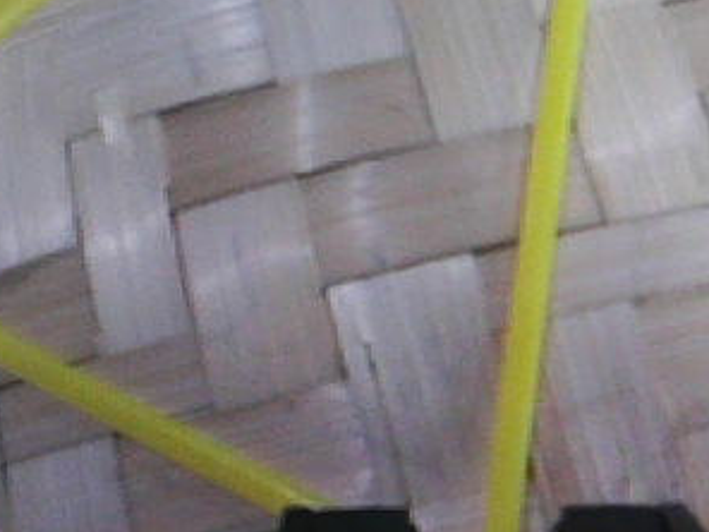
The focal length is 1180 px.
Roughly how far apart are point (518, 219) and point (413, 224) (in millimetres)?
13

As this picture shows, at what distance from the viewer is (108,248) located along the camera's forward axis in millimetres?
152

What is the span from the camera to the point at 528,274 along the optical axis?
0.469 feet

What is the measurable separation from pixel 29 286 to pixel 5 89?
0.095 feet

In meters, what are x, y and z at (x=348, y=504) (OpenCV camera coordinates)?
(-0.001, 0.028, 0.137)

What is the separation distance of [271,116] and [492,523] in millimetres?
59

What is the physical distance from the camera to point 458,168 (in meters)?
0.148

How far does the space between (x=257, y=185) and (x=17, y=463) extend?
0.044 meters

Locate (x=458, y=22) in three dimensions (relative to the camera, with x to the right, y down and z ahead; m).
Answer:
(0.014, -0.032, 0.156)

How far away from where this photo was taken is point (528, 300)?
142 mm

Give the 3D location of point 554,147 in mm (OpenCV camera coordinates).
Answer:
(25, -15, 148)

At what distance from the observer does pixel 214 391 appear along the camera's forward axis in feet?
0.470

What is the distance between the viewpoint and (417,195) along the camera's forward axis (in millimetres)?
147

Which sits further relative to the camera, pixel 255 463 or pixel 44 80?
pixel 44 80

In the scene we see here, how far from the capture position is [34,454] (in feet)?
0.474

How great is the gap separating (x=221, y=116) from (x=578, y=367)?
0.056m

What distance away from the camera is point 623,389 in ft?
0.453

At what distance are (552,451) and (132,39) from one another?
7.8 centimetres

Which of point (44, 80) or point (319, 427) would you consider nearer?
point (319, 427)

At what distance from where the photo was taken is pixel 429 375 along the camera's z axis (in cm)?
14.0

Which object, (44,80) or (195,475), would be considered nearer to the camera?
(195,475)
